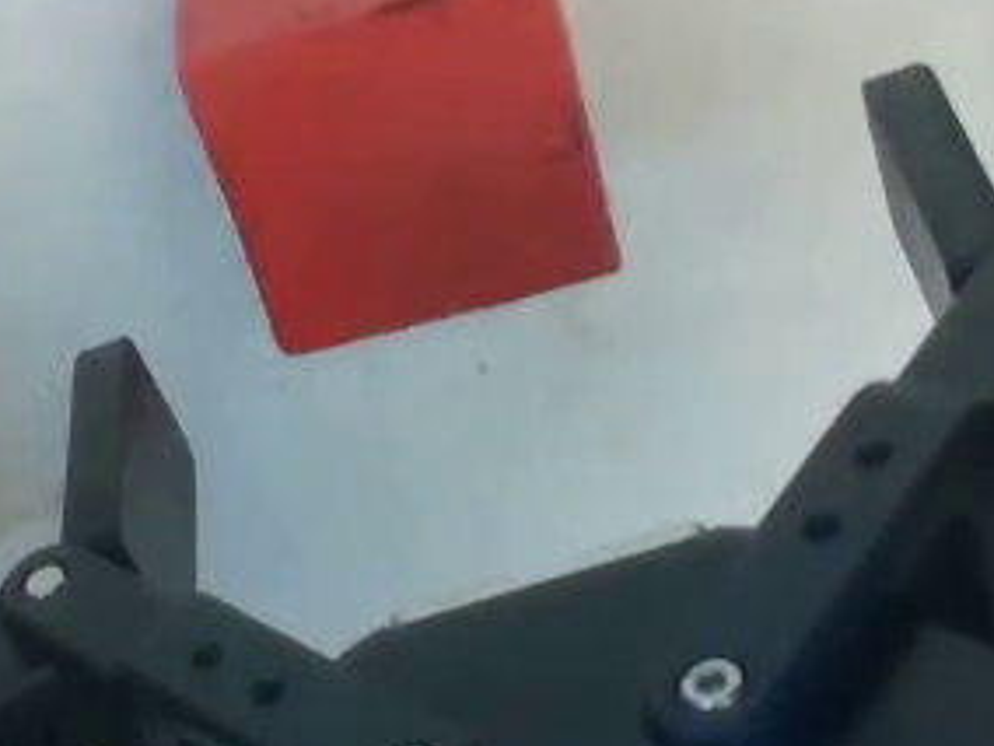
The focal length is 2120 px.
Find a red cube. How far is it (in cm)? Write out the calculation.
Pixel: (393, 68)
Opposite edges: (201, 132), (569, 31)
Apparent span = √((569 - 201)² + (132 - 31)²) = 382 px
Real span ≈ 4.8 cm
Depth = focal length · real span / apparent span = 2120 · 4.8 / 382 = 26.6 cm
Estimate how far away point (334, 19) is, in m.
0.263
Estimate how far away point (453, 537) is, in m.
0.383
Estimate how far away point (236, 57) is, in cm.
26.6
